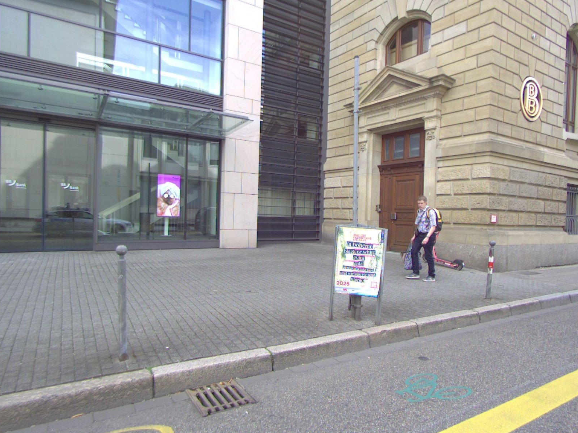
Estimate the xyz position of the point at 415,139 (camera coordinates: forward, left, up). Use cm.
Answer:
(1188, -412, 241)

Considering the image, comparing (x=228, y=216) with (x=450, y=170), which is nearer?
(x=450, y=170)

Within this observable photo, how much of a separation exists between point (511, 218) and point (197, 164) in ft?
85.1

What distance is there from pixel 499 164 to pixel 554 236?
12.3 feet

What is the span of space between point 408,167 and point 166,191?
2330 centimetres

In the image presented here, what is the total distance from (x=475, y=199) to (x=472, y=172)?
72 cm

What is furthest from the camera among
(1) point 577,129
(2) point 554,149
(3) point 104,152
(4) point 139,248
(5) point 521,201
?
(3) point 104,152

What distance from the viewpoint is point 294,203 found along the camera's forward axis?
14687 millimetres

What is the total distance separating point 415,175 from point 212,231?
6782mm

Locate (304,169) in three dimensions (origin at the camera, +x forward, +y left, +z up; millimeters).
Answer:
(14102, -607, 1770)

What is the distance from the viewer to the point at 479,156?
969 cm

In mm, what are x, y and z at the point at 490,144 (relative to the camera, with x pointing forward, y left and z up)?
(9461, -5167, 1778)

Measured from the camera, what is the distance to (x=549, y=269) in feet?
33.6

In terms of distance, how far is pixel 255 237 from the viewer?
12944 mm

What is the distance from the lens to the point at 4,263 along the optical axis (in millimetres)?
6895

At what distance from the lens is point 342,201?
531 inches

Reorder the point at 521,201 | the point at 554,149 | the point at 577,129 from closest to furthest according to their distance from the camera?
the point at 521,201 < the point at 554,149 < the point at 577,129

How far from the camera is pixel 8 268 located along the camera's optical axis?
6.50m

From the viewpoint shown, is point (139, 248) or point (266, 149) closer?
point (139, 248)

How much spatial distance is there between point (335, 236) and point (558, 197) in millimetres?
10874

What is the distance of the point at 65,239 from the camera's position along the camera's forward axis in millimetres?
9212

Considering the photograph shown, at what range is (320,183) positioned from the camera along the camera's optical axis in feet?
46.8

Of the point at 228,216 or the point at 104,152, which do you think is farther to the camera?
the point at 104,152
